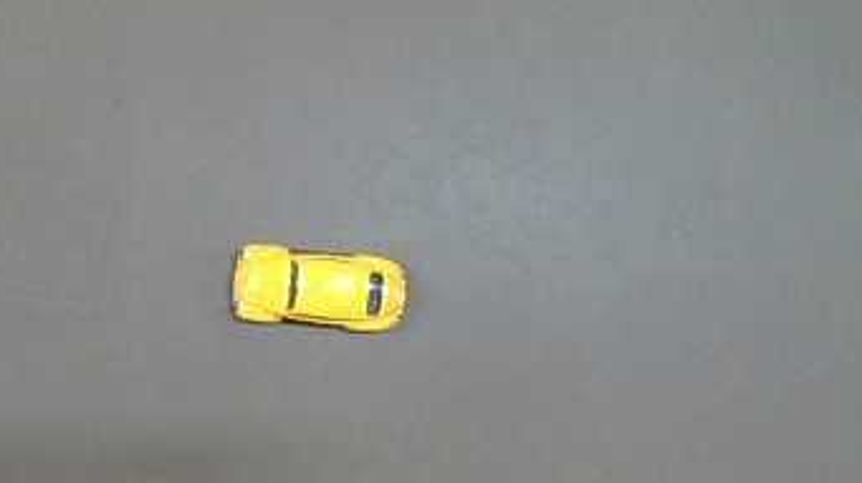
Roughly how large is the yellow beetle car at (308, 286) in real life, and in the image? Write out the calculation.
Actual span ≈ 10.5 cm
Edges: (233, 280), (406, 295)
Apparent span = √((406 − 233)² + (295 − 280)²) = 174 px
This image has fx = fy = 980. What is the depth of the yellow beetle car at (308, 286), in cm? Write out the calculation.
Distance from the camera = focal length × actual span ÷ apparent span = 980 × 10.5 ÷ 174 = 59.1 cm
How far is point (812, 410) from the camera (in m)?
0.614
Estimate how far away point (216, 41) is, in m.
0.596
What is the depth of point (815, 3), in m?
0.591
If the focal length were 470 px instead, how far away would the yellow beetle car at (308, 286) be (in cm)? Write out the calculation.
Distance from the camera = focal length × actual span ÷ apparent span = 470 × 10.5 ÷ 174 = 28.4 cm
